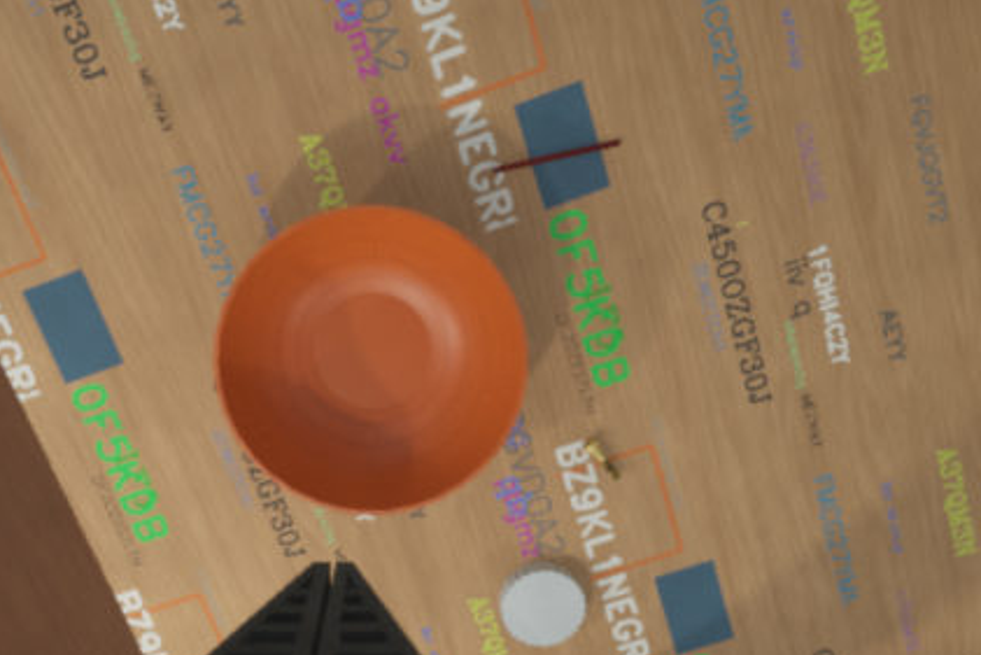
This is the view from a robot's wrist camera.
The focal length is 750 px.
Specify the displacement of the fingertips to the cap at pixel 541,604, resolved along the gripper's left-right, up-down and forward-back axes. 12 cm to the right, 19 cm down and 34 cm forward to get there.
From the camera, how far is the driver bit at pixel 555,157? Roughly 46 cm from the viewpoint.
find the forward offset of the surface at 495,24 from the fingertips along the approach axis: Something like 35 cm.
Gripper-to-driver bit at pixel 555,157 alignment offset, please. Shift it 12 cm to the right and 10 cm up.
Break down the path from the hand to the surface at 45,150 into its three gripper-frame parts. Roughly 20 cm to the left, 11 cm up and 36 cm forward.
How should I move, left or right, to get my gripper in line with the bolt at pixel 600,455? Looks like right.
